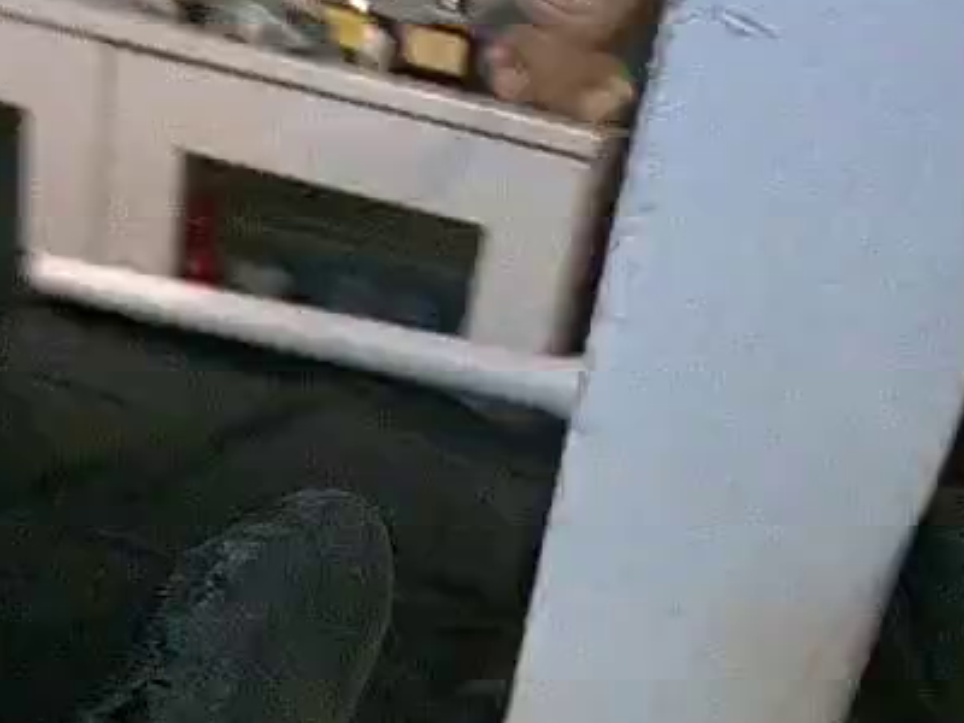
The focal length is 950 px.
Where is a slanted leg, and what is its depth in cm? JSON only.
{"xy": [813, 353], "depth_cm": 8.7}
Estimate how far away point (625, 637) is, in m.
0.095
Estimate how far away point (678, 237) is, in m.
0.086
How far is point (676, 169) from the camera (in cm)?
8.4
